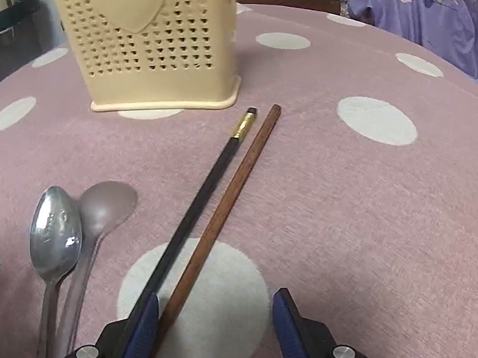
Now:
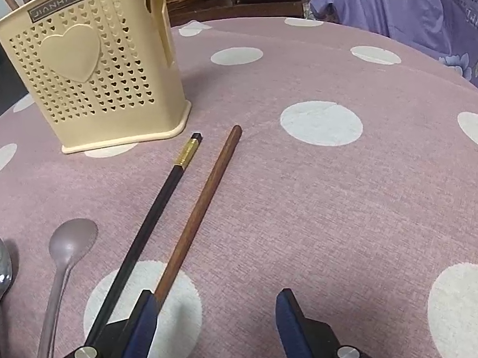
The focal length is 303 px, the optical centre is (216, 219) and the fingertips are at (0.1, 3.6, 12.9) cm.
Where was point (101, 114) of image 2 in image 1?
[147, 72]
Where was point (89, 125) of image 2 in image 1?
[130, 82]
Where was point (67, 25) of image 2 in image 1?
out of view
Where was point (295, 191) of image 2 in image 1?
[360, 183]
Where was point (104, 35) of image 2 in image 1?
out of view
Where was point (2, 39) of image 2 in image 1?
out of view
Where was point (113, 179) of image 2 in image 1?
[156, 143]
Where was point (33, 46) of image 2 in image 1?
out of view
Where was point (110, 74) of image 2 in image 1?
[168, 28]
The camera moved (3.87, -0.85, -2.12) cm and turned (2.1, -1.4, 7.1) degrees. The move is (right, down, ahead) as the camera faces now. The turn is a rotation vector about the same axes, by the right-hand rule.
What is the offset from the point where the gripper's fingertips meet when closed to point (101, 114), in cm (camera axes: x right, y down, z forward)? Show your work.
In image 1: (147, 72)
Lens distortion: too large to triangulate
Depth by eye ≈ 23.9 cm
Right of the camera ≈ -10.0 cm
Down from the camera ≈ -9.2 cm
Offset = (right, down, depth) − fingertips = (-10.0, -9.2, 23.9) − (0.1, 3.6, 12.9) = (-10.1, -12.8, 11.0) cm
Between the fingers? no
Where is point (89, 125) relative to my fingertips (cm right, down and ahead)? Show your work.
In image 1: (130, 82)
Lens distortion: too large to triangulate
Depth by eye ≈ 24.9 cm
Right of the camera ≈ -11.6 cm
Down from the camera ≈ -8.6 cm
Offset = (right, down, depth) − fingertips = (-11.6, -8.6, 24.9) − (0.1, 3.6, 12.9) = (-11.7, -12.2, 12.0) cm
Between the fingers? no
